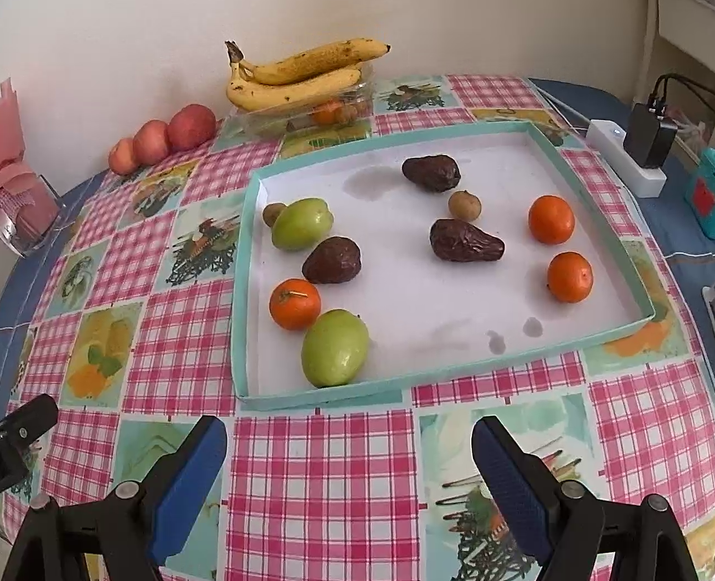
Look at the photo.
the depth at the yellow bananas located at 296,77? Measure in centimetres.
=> 37.7
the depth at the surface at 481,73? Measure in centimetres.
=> 44.6
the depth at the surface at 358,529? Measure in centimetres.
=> 15.8
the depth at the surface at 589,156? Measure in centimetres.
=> 29.2
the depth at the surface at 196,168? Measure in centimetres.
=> 41.1
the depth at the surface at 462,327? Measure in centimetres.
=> 21.8
